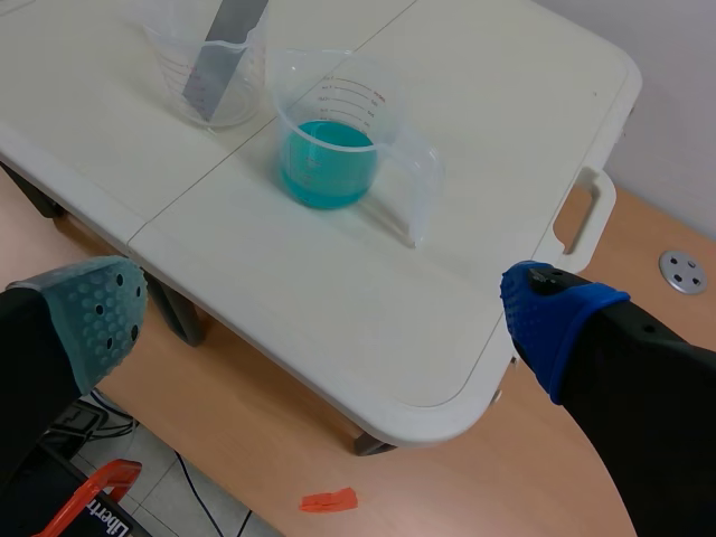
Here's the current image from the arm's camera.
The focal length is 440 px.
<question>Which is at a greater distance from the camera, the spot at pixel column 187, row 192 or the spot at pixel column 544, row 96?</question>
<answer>The spot at pixel column 544, row 96, it's more distant.</answer>
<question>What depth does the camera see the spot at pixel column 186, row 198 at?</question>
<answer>The depth is 34.4 centimetres.</answer>
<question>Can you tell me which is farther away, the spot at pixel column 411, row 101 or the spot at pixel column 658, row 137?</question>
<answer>The spot at pixel column 658, row 137 is deeper.</answer>
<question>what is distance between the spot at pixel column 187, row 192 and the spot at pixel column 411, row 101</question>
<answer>Around 23.5 centimetres.</answer>
